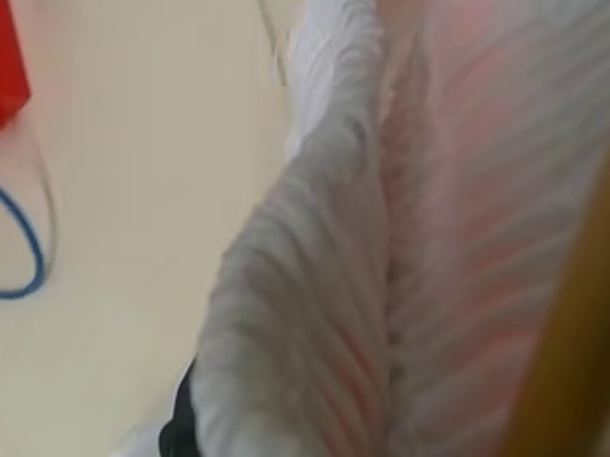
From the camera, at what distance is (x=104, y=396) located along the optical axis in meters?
0.358

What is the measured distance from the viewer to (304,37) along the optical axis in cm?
17.2

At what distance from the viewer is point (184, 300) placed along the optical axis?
0.964 feet

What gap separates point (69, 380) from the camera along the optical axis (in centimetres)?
38.5

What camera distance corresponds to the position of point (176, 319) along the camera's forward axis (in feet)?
0.989

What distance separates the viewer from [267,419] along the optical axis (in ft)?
0.320

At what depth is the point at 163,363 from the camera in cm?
31.3

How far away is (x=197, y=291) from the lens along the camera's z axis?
0.286 metres
